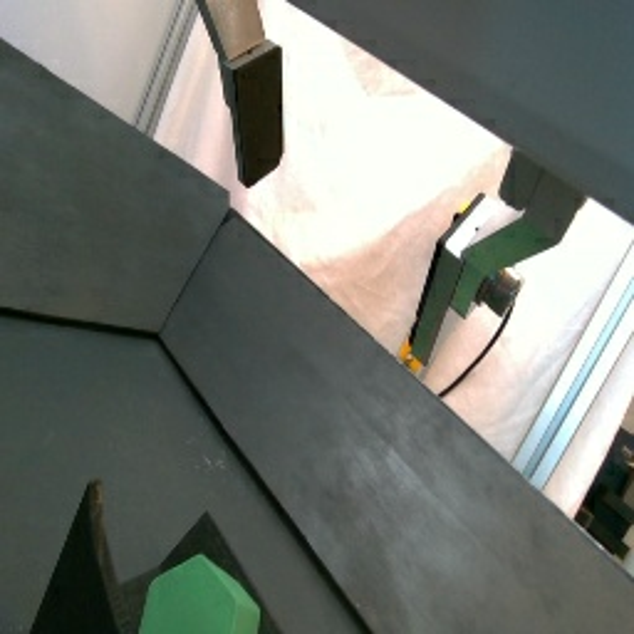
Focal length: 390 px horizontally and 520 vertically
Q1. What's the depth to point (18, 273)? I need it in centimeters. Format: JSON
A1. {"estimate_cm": 37.2}

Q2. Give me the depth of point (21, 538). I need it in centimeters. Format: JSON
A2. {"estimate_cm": 22.7}

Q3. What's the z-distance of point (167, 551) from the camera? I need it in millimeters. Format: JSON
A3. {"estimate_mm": 282}

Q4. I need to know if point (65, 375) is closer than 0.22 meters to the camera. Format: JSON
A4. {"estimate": false}

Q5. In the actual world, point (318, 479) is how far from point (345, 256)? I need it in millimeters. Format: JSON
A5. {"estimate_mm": 312}

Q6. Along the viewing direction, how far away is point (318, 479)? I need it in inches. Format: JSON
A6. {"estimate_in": 15.8}

